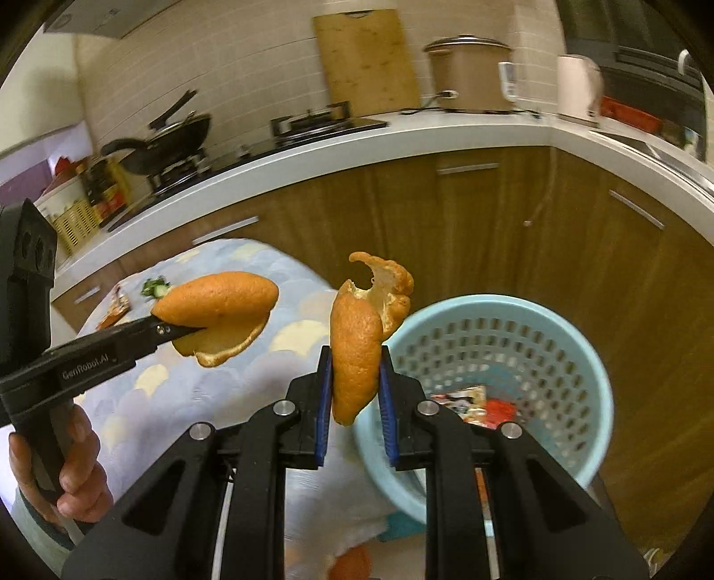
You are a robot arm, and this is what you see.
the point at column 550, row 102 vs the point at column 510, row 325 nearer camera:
The point at column 510, row 325
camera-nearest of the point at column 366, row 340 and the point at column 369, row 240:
The point at column 366, row 340
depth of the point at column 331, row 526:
15.9 cm
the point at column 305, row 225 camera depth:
51.4 cm
